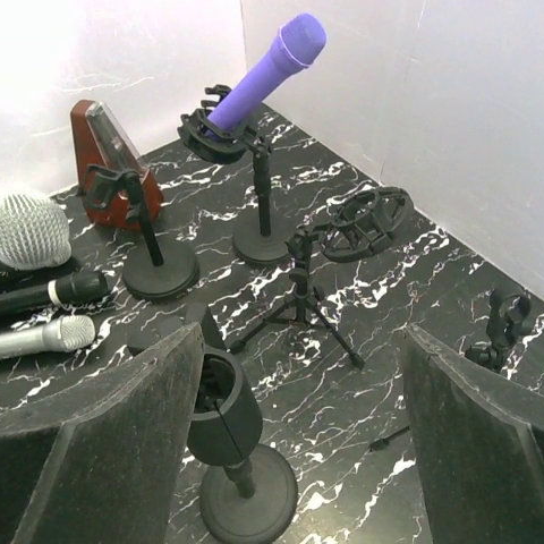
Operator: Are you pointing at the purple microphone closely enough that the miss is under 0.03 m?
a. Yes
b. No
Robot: b
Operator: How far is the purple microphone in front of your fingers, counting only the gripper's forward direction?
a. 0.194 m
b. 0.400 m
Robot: b
